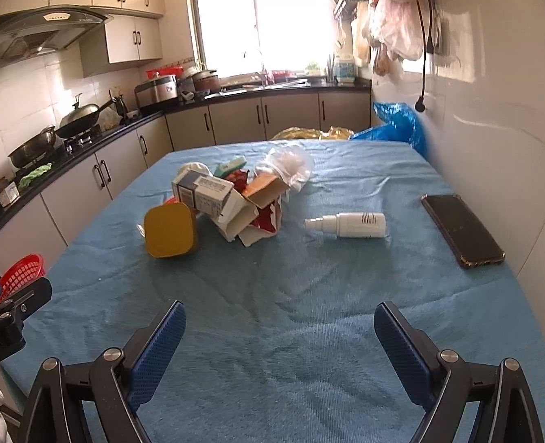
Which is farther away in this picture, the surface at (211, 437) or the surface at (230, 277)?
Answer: My answer is the surface at (230, 277).
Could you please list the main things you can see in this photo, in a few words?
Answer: Table, packages, white cylinder, dark flat rectangular object, plastic bags, pans, cabinets, gripper fingers
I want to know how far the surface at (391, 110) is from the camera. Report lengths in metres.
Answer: 0.841 m.
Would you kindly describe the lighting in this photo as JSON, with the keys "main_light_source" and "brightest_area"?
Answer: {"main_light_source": "daylight from the window", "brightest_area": "the window at the back"}
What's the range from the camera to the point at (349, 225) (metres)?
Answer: Close to 0.289 m.
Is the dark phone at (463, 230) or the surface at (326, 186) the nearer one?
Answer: The dark phone at (463, 230) is nearer the lens.
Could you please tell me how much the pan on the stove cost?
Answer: I'm sorry, but I can't tell the pan's price from a photo.
